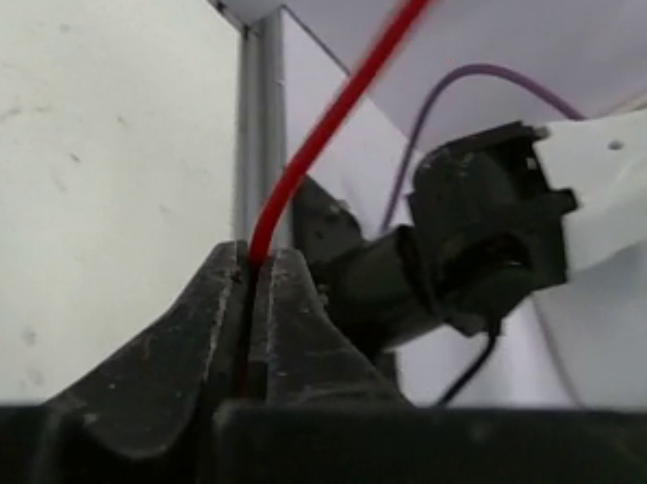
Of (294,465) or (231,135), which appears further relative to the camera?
(231,135)

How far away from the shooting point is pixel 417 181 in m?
0.464

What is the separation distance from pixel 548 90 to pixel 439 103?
0.313 feet

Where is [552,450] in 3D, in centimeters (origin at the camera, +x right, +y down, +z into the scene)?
(0.9, 0.8, 3.5)

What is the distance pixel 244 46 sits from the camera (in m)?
0.656

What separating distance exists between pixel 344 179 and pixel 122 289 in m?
0.290

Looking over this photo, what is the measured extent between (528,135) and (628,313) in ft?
1.418

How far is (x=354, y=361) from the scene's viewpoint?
3.72 inches

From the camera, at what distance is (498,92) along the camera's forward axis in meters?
0.761

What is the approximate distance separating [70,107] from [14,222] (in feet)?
0.281

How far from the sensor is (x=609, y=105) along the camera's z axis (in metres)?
0.769

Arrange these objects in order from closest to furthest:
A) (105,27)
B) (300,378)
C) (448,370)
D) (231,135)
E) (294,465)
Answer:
(294,465) < (300,378) < (105,27) < (231,135) < (448,370)

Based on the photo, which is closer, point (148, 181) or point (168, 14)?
point (148, 181)

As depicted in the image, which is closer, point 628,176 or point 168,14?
point 628,176

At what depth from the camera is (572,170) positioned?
0.427 meters

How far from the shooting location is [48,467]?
3.9 centimetres

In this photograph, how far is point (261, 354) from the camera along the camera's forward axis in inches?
3.76

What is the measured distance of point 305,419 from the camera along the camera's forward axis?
0.116 ft

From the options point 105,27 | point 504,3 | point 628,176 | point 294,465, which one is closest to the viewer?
point 294,465

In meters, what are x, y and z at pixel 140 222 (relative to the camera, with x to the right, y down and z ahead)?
(-0.087, -0.009, 0.401)

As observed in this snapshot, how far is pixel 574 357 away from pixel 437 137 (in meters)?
0.255

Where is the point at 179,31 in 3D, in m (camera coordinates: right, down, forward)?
(-0.091, -0.133, 0.526)

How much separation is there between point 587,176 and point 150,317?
22.1 cm
